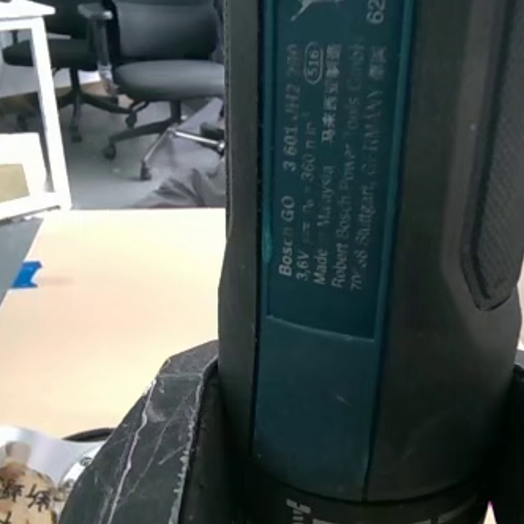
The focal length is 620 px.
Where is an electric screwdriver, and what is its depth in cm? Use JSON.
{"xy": [400, 37], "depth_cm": 5.5}
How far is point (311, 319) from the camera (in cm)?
6.5
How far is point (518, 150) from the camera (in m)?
0.061
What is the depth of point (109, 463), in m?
0.063
